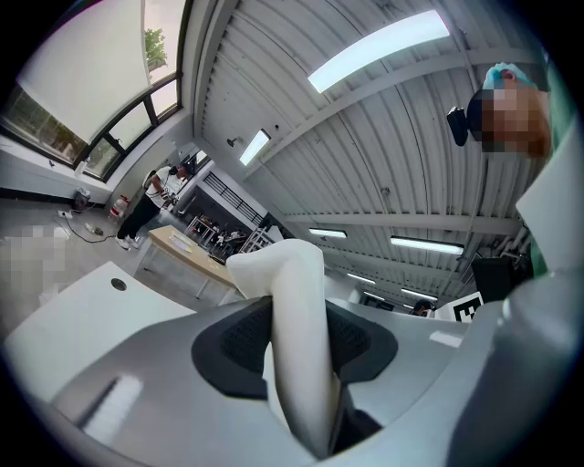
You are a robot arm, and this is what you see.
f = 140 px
> How far off is point 408,237 from point 356,259?
A. 1.47 m
B. 2.53 m
C. 7.48 m
D. 4.35 m
B
> How far does point 403,150 lie from the point of view of this shot?
A. 11.58 m
B. 1.16 m
C. 5.38 m
D. 2.50 m
B
> Is point 389,134 nearer the camera than point 198,309, or is it the reverse?
A. point 389,134
B. point 198,309
A
> How far away does point 282,161 sit from the point where this was shot?
A. 3.65 m
B. 2.52 m
C. 5.29 m
D. 7.67 m
B
